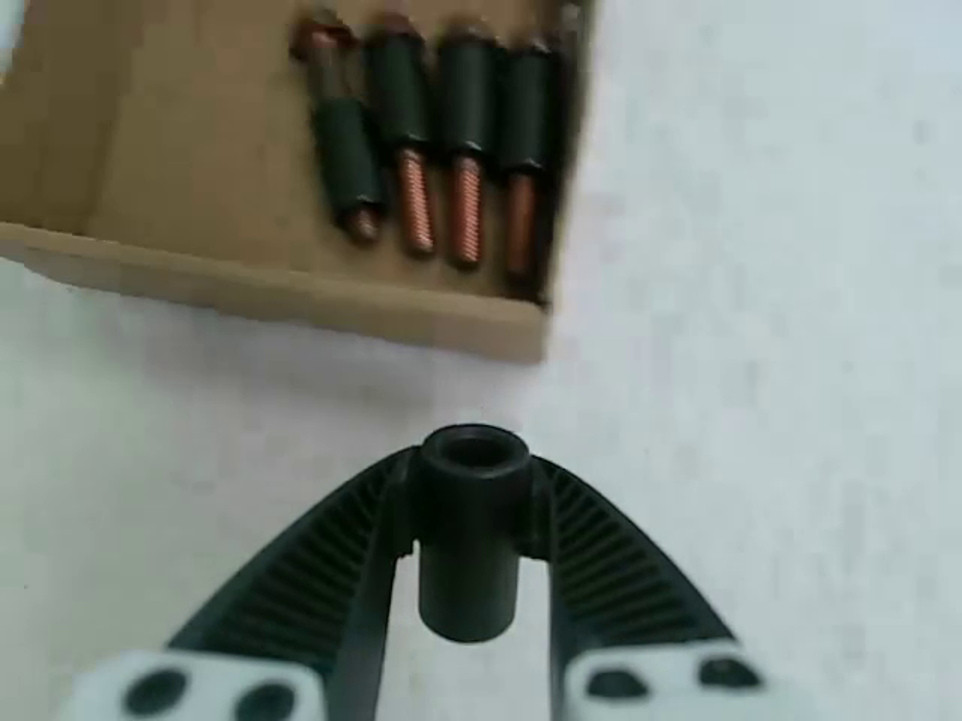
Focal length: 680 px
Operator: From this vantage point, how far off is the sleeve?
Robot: Looking through the camera, the sleeve is about 116 mm away.
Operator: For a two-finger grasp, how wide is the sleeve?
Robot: A gripper closing on the sleeve needs an opening of about 19 mm.
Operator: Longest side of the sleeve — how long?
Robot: Lengthwise, the sleeve comes in at around 40 mm.
